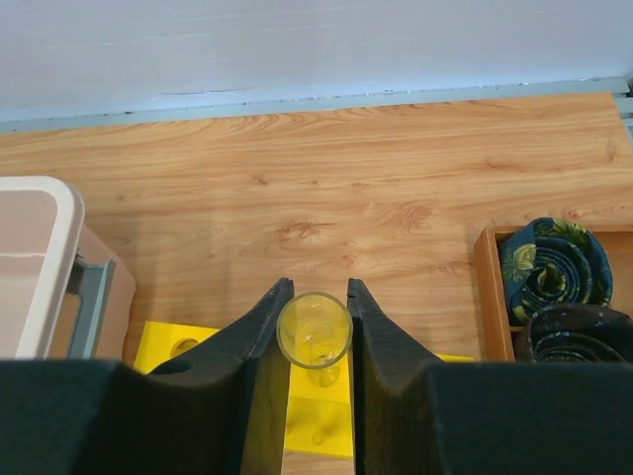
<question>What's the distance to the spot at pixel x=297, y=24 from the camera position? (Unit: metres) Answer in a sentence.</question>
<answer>In this image, the depth of the spot at pixel x=297, y=24 is roughly 0.409 metres.</answer>
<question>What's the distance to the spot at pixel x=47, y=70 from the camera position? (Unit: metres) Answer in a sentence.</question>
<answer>In this image, the depth of the spot at pixel x=47, y=70 is roughly 0.457 metres.</answer>
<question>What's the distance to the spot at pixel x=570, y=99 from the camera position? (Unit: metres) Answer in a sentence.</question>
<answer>In this image, the depth of the spot at pixel x=570, y=99 is roughly 0.461 metres.</answer>
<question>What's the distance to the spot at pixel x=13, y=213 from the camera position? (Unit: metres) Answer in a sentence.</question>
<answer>In this image, the depth of the spot at pixel x=13, y=213 is roughly 0.325 metres.</answer>
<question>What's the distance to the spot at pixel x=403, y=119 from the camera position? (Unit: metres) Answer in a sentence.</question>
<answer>In this image, the depth of the spot at pixel x=403, y=119 is roughly 0.469 metres.</answer>
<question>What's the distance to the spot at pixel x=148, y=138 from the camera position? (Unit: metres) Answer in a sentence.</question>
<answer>In this image, the depth of the spot at pixel x=148, y=138 is roughly 0.487 metres.</answer>
